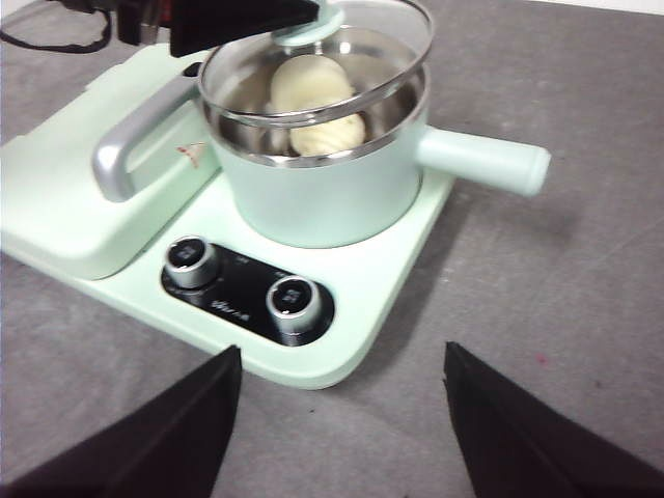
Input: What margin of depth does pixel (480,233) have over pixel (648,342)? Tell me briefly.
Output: Roughly 75 mm.
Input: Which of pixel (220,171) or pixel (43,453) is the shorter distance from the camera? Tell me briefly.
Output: pixel (43,453)
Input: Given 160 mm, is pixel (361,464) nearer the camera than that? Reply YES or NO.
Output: NO
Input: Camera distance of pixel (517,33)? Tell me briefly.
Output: Its depth is about 601 mm.
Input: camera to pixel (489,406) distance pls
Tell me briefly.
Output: About 90 mm.
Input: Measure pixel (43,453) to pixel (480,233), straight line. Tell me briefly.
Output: The distance is about 369 mm.
